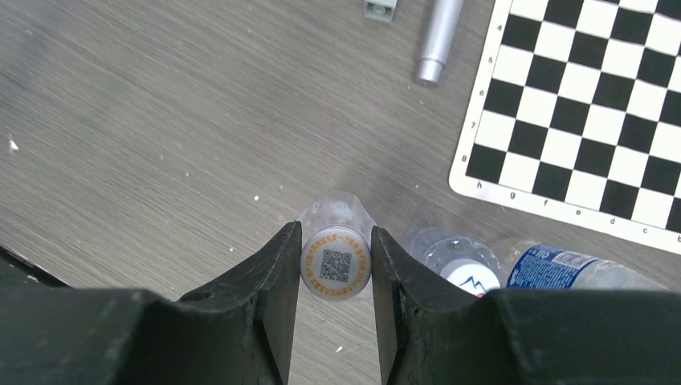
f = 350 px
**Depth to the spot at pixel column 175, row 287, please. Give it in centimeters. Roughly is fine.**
38 centimeters

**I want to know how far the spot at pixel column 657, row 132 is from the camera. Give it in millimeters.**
371 millimeters

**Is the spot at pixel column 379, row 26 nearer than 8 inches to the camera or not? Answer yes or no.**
no

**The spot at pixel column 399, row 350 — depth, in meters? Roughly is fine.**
0.07 meters

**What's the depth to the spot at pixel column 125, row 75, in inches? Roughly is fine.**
15 inches

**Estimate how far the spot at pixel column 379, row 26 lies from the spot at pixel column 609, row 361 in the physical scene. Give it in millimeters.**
400 millimeters

